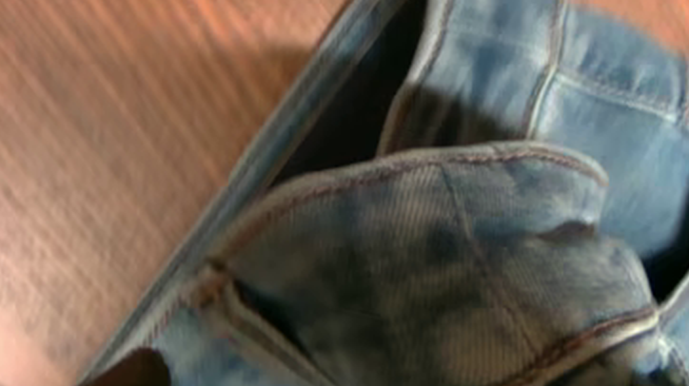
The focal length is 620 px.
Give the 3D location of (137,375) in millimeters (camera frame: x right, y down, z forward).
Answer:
(-28, 25, 87)

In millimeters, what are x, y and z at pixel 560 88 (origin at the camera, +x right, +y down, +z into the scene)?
(59, -28, 163)

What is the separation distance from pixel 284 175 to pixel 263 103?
2.0 cm

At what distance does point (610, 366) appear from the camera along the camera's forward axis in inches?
3.50

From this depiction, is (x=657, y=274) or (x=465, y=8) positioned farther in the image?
(x=657, y=274)

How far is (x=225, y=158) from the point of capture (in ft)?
0.542

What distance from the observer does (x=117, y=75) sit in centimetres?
15.6

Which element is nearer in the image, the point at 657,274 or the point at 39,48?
the point at 39,48

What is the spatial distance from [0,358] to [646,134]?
187mm

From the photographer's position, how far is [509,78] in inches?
6.26

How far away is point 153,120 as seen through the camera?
160 mm

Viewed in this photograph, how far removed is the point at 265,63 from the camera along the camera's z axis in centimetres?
16.1

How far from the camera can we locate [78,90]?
0.155m

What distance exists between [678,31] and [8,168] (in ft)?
0.620

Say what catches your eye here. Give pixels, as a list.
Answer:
- waistband [438,259]

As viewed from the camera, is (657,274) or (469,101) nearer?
(469,101)

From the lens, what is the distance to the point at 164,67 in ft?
0.515
